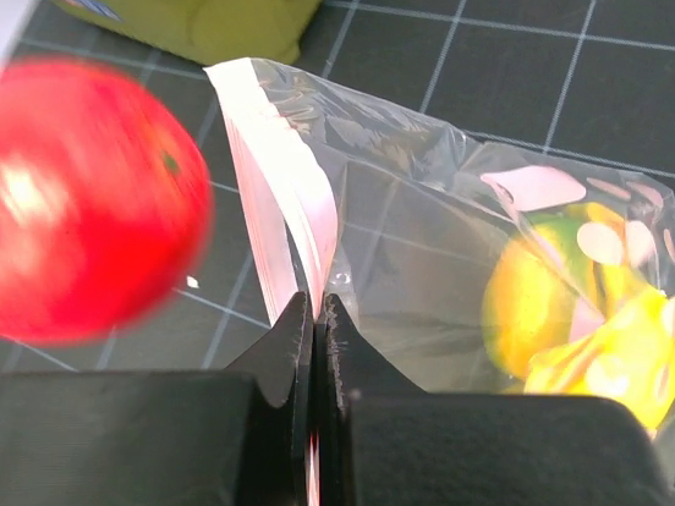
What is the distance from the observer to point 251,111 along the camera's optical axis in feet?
0.508

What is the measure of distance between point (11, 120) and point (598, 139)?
0.400 metres

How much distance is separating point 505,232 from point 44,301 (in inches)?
13.49

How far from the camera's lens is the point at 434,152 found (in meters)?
0.414

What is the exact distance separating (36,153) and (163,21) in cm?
35.3

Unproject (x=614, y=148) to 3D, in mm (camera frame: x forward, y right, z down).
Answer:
(379, 218, -82)

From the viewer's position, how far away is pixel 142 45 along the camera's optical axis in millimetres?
532

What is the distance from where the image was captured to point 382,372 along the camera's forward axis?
8.8cm

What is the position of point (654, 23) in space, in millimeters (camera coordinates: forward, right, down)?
(395, 260, -188)

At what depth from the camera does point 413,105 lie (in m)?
0.430

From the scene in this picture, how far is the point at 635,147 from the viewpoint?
37.5cm

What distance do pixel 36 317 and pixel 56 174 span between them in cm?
3.8

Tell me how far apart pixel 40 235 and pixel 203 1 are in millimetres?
318

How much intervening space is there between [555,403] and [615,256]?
375 mm

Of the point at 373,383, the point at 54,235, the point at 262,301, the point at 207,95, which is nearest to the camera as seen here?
the point at 373,383

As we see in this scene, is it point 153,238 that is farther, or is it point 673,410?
point 673,410

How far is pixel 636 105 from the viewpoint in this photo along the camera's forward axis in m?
0.382

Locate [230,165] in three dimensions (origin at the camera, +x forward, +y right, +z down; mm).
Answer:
(463, -104, -85)

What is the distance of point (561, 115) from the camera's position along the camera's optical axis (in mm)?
395

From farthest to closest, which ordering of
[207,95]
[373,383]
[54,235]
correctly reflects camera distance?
[207,95]
[54,235]
[373,383]

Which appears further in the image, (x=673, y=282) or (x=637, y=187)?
(x=637, y=187)

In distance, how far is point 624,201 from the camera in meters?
0.368

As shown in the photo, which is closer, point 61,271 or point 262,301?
point 61,271
